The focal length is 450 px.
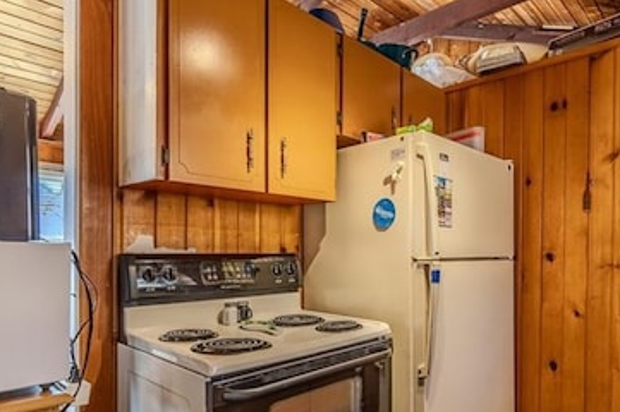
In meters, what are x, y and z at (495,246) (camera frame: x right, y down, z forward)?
(0.95, 0.20, 2.14)

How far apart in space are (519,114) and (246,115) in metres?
1.55

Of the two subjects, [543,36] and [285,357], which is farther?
[543,36]

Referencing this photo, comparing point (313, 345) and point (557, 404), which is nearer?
point (313, 345)

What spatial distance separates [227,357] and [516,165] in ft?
6.24

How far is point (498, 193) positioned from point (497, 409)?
1.12 m

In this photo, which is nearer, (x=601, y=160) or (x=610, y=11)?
(x=601, y=160)

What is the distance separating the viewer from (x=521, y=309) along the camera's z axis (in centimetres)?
229

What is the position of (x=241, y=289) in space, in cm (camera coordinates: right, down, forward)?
(-27, 36, 197)

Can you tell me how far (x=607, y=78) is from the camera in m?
2.07

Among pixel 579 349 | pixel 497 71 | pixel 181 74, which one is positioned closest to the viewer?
pixel 181 74

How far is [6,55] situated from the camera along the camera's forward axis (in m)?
3.80

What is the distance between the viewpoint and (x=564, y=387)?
2067 mm

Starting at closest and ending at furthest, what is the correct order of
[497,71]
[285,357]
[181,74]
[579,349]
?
[285,357] < [181,74] < [579,349] < [497,71]

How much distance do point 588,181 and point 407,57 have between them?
1182mm

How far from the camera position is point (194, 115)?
1.64 metres

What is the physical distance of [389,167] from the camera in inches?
73.5

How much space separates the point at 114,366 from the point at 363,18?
79.8 inches

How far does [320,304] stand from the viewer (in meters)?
2.14

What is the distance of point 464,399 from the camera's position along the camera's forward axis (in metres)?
1.88

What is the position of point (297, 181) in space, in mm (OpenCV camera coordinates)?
(-30, -94, 1890)

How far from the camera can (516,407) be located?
223 centimetres

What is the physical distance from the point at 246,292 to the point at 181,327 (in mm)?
306
